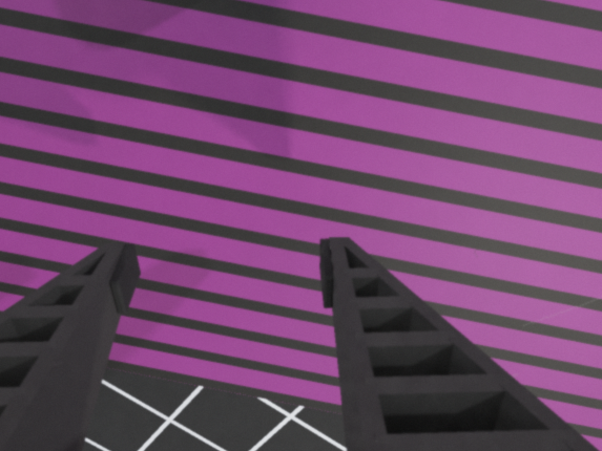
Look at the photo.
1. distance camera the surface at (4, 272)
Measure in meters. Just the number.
0.172
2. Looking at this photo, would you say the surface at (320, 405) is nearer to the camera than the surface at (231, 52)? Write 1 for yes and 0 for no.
0
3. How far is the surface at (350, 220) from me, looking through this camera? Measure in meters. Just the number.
0.153
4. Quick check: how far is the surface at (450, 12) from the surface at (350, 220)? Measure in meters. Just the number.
0.061
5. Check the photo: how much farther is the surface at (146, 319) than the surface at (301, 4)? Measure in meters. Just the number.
0.050
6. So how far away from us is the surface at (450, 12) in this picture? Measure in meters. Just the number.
0.125
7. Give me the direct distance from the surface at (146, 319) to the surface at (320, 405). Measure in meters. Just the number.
0.069
